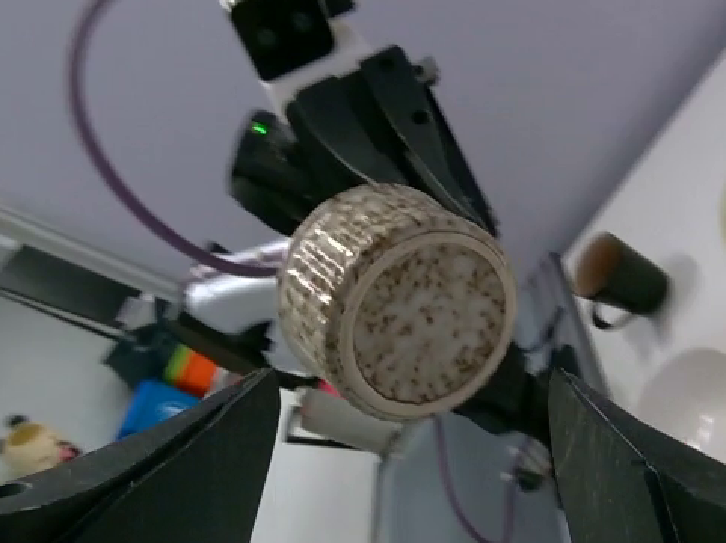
If this image were displayed mirrored, would the dark mug show up on the left or right half?
A: right B: left

B

If the cup and the dark mug were lined up directly in front of the lens without changing how far each is from it, which would be at least partly hidden, the cup or the dark mug?
A: the cup B: the dark mug

B

Consider two statements: the cup is to the right of the dark mug, and the cup is to the left of the dark mug. Which statement fails, the second claim or the first claim?
A: the first claim B: the second claim

A

If the dark mug were put where the cup is and the cup where the dark mug is, would the cup be moving toward the camera?
A: yes B: no

B

